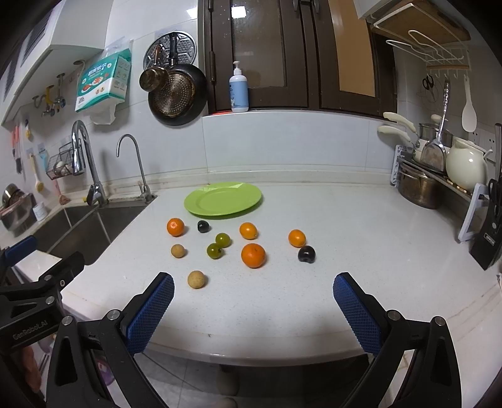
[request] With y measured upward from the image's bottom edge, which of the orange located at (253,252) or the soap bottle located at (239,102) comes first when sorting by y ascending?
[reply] the orange
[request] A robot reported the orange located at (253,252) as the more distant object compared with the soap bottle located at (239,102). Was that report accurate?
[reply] no
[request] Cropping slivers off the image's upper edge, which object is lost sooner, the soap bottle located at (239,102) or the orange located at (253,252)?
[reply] the soap bottle
